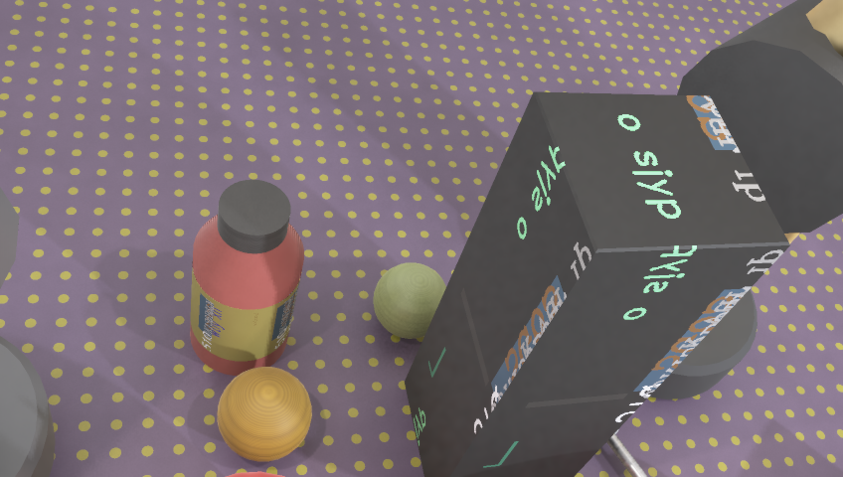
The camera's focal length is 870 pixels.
Now determine: the bottle @ (245, 279) or the box @ (586, 281), which is farther from the camera?
The bottle.

Distance of the point at (306, 369) from the lens? Measure in millimeters.
Close to 443 millimetres.

is the ball @ (408, 299) closer than 1100 millimetres to the camera
Yes

Find the distance between the point at (245, 408) and the camera. Measure in millimeters.
380 millimetres from the camera.

